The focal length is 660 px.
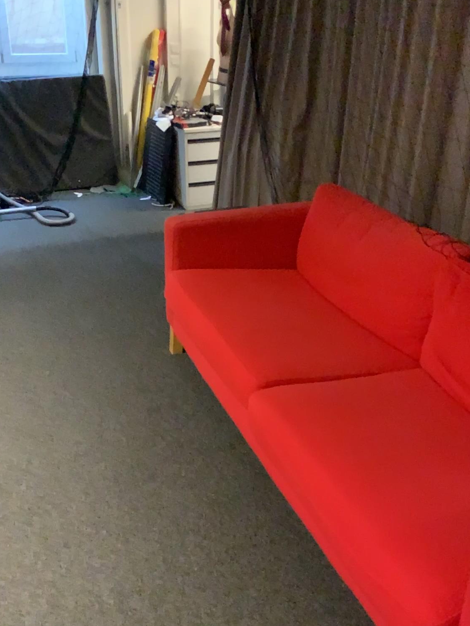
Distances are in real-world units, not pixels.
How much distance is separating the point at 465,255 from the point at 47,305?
2.14 metres

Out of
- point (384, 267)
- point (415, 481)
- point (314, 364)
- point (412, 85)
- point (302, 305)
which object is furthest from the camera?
point (412, 85)

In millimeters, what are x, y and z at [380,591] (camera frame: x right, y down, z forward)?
(301, 572, 1388)

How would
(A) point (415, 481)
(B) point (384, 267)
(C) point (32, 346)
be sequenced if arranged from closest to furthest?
(A) point (415, 481) → (B) point (384, 267) → (C) point (32, 346)

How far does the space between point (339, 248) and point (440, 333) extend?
2.10ft

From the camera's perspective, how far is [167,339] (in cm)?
309

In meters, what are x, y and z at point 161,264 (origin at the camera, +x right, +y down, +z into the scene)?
(-0.43, -0.28, 3.82)

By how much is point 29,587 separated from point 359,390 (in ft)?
3.54

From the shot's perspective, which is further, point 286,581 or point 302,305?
point 302,305

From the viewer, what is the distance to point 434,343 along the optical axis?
216 centimetres

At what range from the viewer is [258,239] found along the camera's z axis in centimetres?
288

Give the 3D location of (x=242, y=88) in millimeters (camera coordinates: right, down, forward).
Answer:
(46, -1338, 3919)

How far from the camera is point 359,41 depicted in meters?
3.07

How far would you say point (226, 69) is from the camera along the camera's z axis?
13.2ft

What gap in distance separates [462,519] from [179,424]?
1.25 meters

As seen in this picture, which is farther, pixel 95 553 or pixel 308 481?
pixel 95 553

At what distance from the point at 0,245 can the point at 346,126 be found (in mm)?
2345

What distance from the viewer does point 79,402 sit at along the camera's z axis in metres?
2.63

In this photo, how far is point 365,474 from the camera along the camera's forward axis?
5.33 feet

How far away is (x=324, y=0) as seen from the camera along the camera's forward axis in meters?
3.24

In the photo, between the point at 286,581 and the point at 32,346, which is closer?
the point at 286,581

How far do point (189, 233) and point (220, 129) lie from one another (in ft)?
5.44

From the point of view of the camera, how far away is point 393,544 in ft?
4.64
